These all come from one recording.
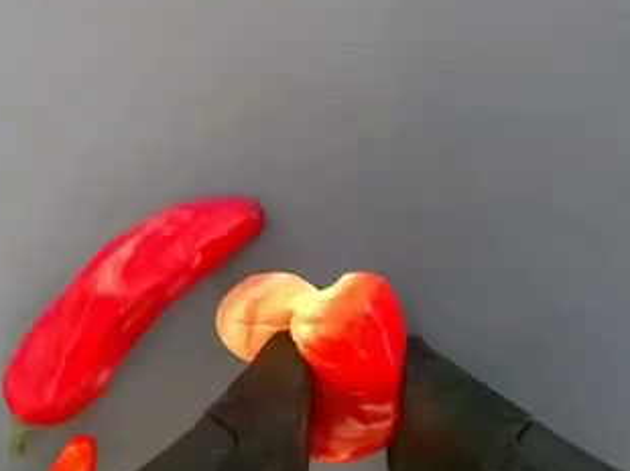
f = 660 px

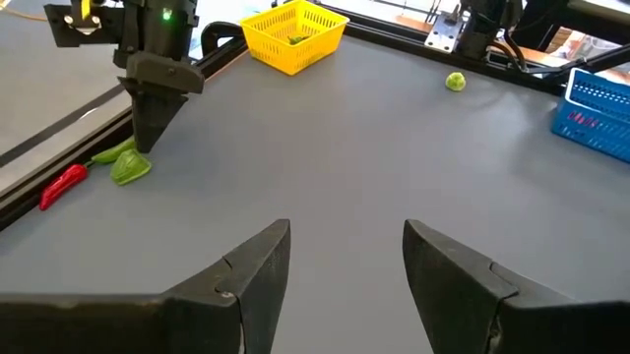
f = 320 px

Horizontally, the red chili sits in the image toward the left.
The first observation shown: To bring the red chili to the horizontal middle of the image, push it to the right.
